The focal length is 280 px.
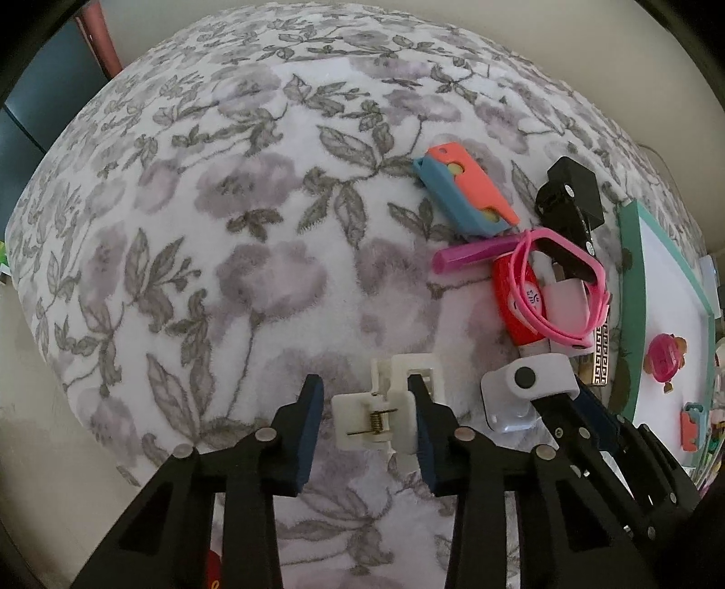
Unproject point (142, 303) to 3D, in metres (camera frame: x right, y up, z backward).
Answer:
(-0.144, 0.005, -0.142)

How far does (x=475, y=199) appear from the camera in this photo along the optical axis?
0.15 meters

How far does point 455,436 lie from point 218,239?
163 millimetres

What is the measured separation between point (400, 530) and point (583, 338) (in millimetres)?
143

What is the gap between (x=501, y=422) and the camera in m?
0.12

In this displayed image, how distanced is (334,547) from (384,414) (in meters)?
0.10

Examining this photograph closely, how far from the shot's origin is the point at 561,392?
3.79 inches

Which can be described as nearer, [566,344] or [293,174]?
[566,344]

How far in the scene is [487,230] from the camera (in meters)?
0.14

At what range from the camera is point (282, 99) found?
0.18m

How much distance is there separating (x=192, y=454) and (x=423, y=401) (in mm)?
81

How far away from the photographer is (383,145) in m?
0.17

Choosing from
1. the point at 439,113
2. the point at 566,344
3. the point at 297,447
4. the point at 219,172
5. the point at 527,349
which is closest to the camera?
the point at 297,447

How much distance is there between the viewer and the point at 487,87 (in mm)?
201

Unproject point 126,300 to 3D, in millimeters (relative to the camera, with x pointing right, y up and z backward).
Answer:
(-162, 7, -141)

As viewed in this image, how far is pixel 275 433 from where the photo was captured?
0.08m

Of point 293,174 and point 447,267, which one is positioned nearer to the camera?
point 447,267

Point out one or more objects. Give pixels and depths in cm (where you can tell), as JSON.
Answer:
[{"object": "white wristband", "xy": [530, 376], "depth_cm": 10.0}, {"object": "coral-and-blue case", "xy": [462, 190], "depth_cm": 14.8}, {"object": "white spring clip", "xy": [385, 417], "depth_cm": 10.5}, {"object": "pink watch strap", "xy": [558, 290], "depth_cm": 12.6}, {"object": "green-edged white tray", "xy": [671, 295]}, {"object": "magenta tube", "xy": [471, 256], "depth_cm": 14.1}]
